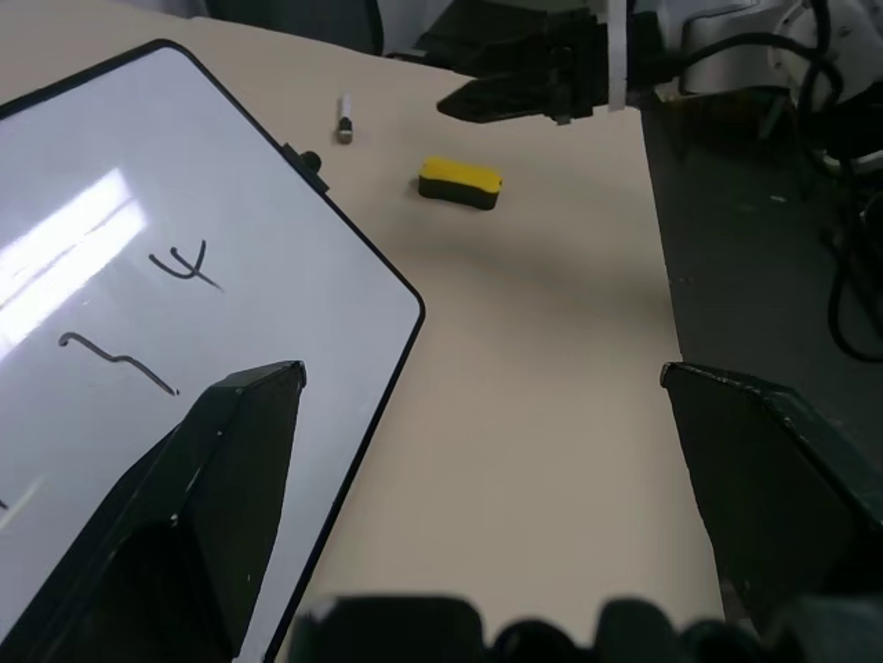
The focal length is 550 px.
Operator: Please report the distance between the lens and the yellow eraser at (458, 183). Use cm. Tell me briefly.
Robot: The distance between the lens and the yellow eraser at (458, 183) is 43.5 centimetres.
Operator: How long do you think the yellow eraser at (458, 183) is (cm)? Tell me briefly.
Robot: At its longest, the yellow eraser at (458, 183) measures roughly 6.6 centimetres.
